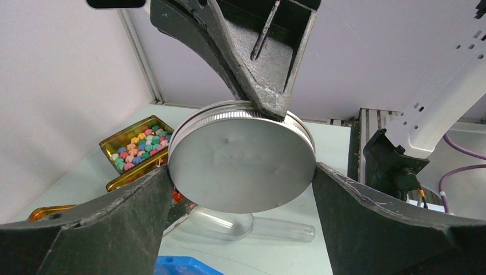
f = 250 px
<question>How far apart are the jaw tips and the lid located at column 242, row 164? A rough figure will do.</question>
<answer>I'd put it at 2 cm.</answer>
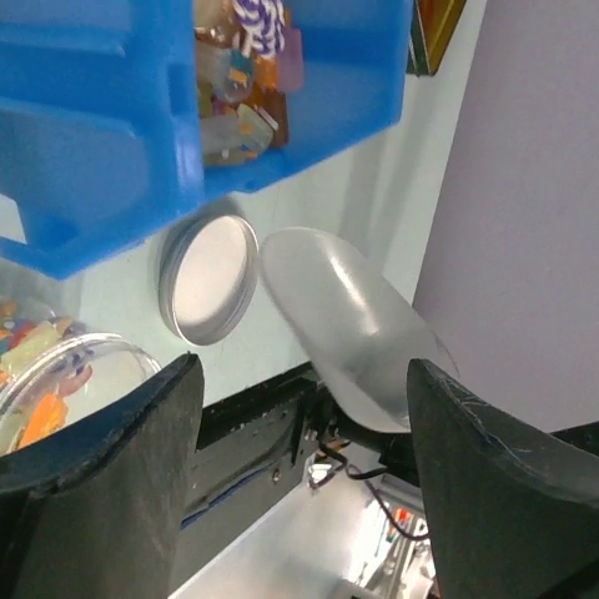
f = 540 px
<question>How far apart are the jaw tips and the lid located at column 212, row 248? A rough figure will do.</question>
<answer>I'd put it at 20 cm.</answer>
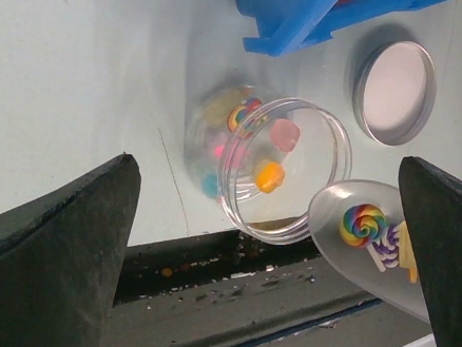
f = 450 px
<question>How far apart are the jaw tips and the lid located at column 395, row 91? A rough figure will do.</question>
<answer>I'd put it at 25 cm.</answer>
